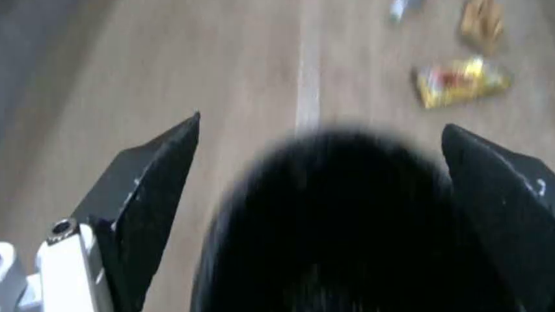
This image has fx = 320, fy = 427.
camera to the gold-brown wrapper seen at (459, 80) distance pls
Answer:
69.7 centimeters.
Estimate the gold-brown wrapper seen at (459, 80)'s real width, not how big it looks in the image.
Answer:
8.8 centimeters.
